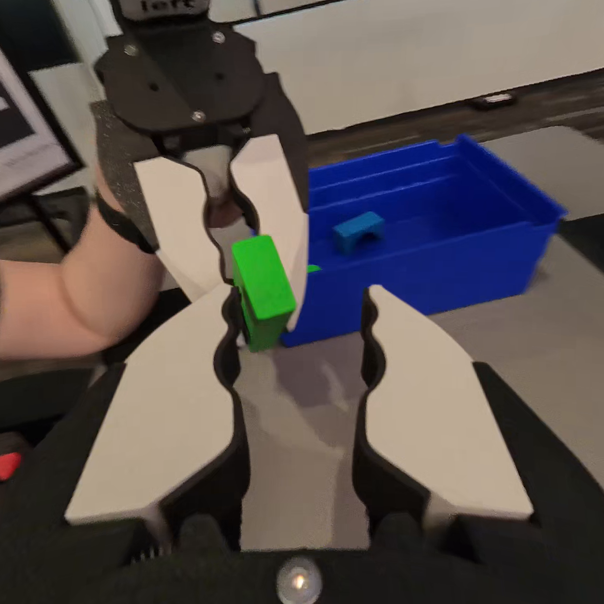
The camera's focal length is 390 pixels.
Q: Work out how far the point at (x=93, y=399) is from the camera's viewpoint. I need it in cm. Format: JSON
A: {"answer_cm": 8.3}
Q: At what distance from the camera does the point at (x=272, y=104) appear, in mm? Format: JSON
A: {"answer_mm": 191}
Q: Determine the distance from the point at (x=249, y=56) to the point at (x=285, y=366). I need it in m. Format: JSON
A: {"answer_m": 0.285}
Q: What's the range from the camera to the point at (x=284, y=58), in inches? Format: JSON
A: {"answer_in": 98.8}
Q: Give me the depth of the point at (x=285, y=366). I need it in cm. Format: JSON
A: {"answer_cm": 40.6}
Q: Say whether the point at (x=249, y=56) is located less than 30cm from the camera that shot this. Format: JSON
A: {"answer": true}
